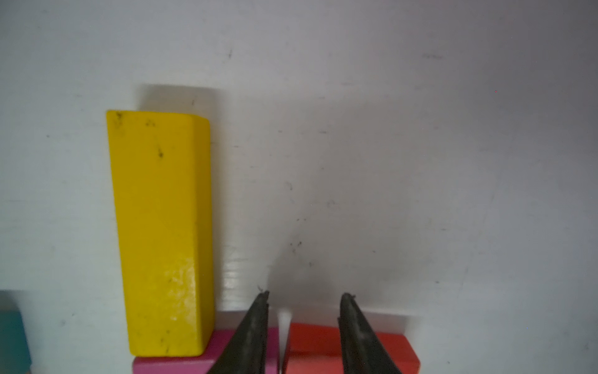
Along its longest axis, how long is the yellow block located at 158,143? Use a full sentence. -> From one end to the other, the yellow block located at 158,143 is roughly 9.0cm.
